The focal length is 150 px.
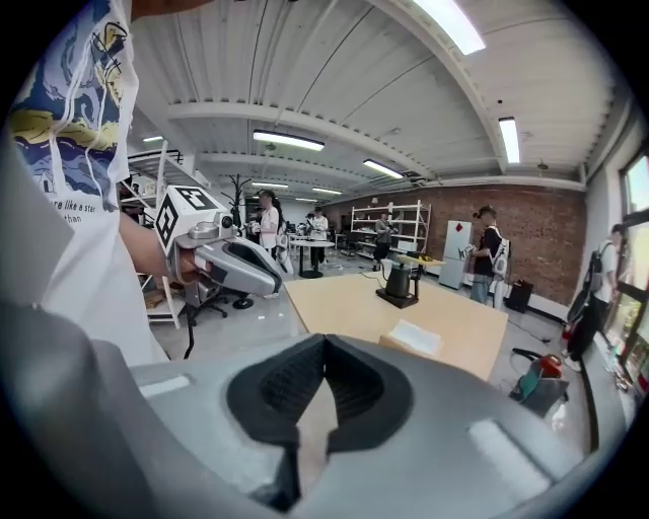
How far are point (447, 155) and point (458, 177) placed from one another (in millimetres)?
1019

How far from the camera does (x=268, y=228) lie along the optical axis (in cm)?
200.8

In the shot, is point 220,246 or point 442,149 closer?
point 220,246

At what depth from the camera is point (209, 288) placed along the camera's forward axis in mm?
171

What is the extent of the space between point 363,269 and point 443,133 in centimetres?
341.8

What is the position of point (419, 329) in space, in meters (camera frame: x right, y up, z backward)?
(0.271, -0.210, -0.380)

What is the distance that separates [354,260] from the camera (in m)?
5.01

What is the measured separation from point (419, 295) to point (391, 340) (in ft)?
2.02

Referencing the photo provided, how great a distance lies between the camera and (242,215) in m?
5.96

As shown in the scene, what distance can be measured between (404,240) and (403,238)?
0.08 meters

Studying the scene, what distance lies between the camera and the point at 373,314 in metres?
0.64

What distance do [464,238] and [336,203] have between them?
4.65 meters

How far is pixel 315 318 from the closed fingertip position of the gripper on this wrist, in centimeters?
52.4

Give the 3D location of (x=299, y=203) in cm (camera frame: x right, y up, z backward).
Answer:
(-97.9, 202.6, -547.6)

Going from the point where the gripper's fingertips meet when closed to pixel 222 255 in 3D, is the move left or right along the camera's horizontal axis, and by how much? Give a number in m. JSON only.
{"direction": "left", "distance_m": 0.111}

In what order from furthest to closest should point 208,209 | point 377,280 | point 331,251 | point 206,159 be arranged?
1. point 331,251
2. point 206,159
3. point 377,280
4. point 208,209

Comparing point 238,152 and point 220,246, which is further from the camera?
point 238,152

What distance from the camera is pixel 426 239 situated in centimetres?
379.9

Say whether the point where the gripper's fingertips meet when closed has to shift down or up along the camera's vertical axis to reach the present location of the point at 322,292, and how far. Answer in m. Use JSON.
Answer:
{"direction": "down", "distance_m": 0.143}

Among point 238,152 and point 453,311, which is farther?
point 238,152

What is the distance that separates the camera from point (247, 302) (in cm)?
196.3

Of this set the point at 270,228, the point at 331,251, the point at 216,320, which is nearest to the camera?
the point at 216,320

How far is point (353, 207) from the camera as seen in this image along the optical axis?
5670 millimetres

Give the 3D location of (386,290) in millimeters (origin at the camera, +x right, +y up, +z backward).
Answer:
(332, -179, -794)

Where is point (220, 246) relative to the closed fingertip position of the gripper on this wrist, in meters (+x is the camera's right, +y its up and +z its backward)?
(-0.125, 0.066, -0.063)

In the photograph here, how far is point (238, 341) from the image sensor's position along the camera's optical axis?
50.39 inches

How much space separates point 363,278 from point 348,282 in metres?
0.16
